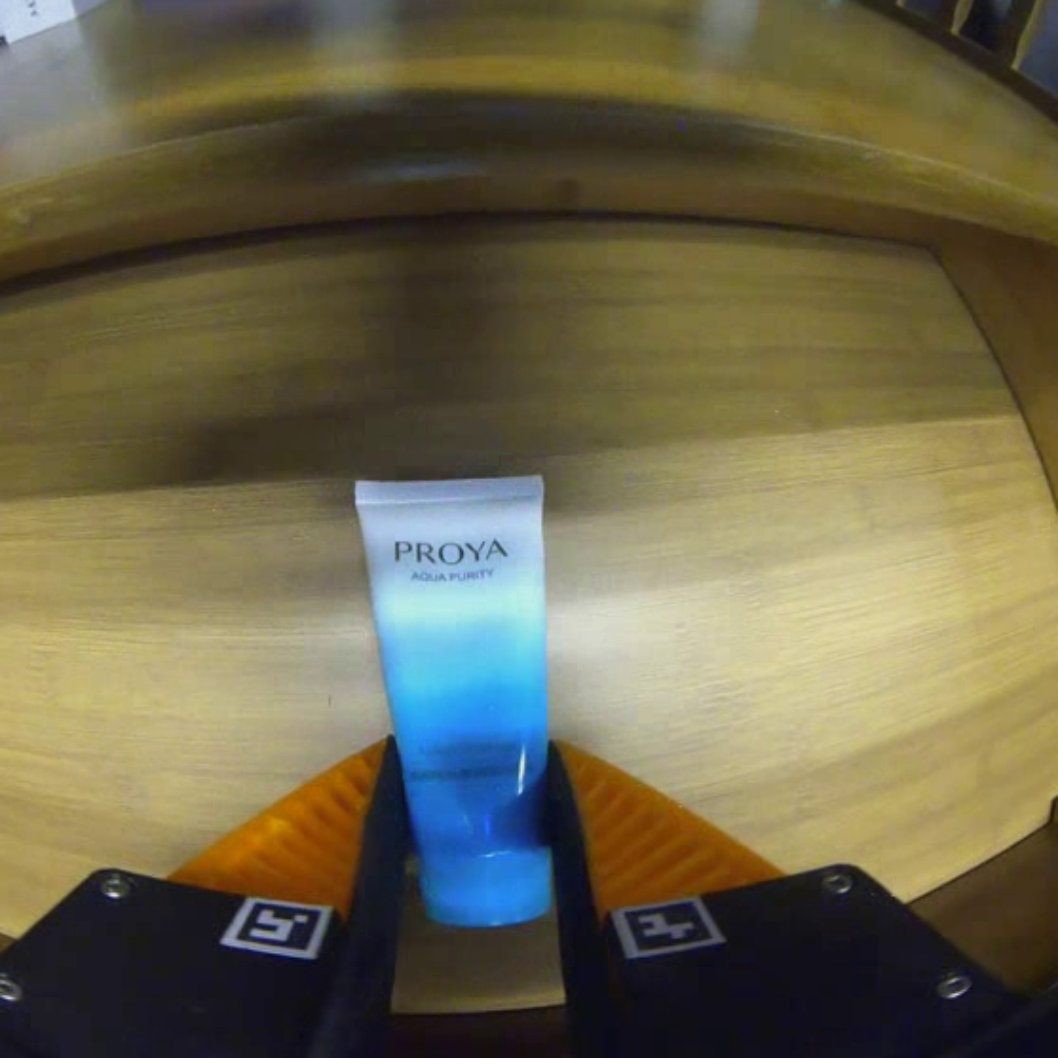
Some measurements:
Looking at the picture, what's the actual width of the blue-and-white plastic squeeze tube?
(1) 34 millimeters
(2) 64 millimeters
1
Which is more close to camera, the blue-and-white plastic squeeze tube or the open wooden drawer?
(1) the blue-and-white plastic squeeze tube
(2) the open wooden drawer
1
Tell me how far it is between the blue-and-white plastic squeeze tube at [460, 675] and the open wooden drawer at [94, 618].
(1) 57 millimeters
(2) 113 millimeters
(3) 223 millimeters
2
